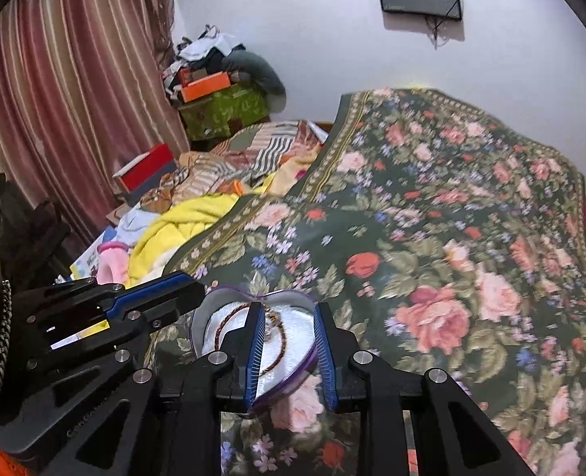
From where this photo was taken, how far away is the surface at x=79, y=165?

Looks like 103.1 centimeters.

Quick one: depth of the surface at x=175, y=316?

It's 11.9 centimeters away.

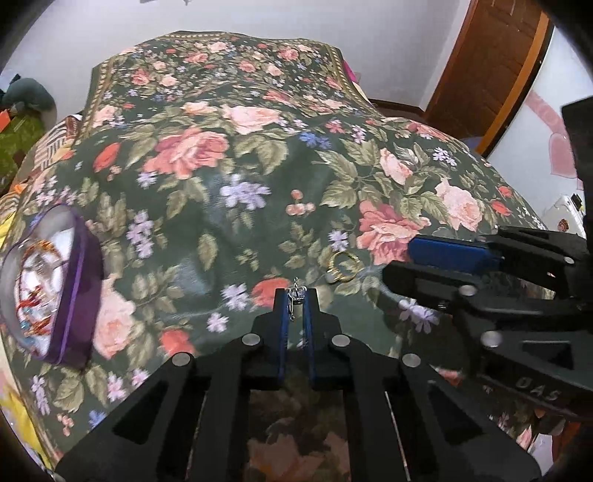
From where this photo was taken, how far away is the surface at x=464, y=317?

Looks like 6.2 centimeters.

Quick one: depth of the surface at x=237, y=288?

It's 12.3 centimeters away.

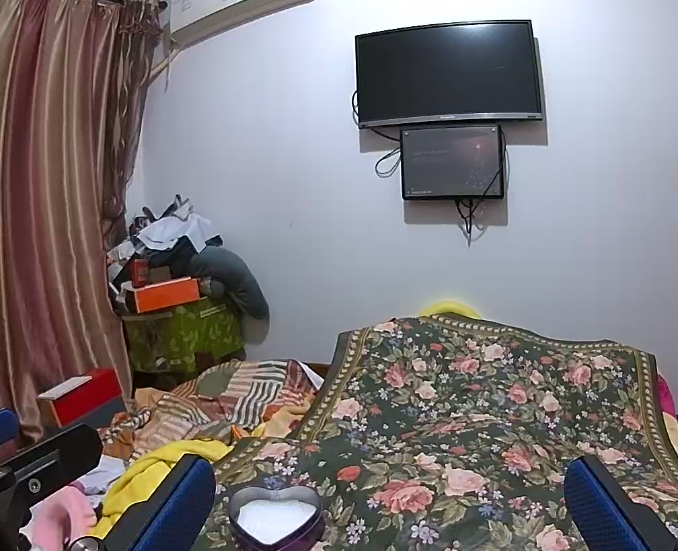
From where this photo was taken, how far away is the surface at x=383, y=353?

Looks like 87.0 centimeters.

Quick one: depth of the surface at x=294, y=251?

It's 189.0 centimeters away.

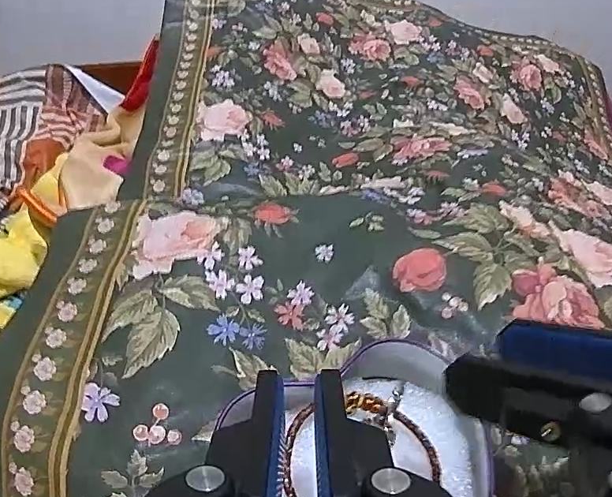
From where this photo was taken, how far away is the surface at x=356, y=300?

Looks like 23.2 centimeters.

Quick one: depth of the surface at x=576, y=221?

It's 31.1 centimeters away.

